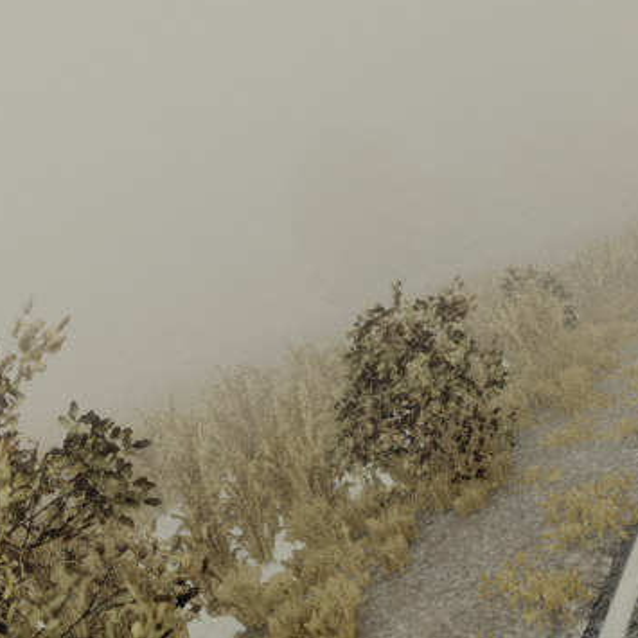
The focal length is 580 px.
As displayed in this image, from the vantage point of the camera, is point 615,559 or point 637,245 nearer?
point 615,559

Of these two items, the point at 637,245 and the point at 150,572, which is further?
the point at 637,245

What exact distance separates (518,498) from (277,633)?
291 cm

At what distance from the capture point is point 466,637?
4.29 m

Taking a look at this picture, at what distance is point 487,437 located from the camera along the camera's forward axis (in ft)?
24.6

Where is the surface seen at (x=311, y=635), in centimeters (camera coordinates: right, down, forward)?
(-2, 247, 459)

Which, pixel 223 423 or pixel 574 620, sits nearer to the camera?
pixel 574 620

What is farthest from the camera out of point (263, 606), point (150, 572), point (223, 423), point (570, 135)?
point (570, 135)

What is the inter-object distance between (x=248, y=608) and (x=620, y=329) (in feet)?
30.8

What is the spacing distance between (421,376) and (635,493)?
2.45m

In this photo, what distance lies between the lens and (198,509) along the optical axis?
7.58m

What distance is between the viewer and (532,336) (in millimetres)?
10743

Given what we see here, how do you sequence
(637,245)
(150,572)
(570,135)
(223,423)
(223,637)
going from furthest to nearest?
(570,135) > (637,245) > (223,423) > (223,637) > (150,572)

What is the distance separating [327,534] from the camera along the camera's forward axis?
264 inches

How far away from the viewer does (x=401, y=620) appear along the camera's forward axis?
4.81 meters

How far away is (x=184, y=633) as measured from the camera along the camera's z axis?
4958 millimetres

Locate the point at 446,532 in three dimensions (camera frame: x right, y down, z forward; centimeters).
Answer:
(139, 226, 602)

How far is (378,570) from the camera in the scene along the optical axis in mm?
5795

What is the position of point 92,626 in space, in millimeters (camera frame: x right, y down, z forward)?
(-1800, 2506, 5039)

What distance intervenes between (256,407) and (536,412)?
237 inches

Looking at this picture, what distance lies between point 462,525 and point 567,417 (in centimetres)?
299
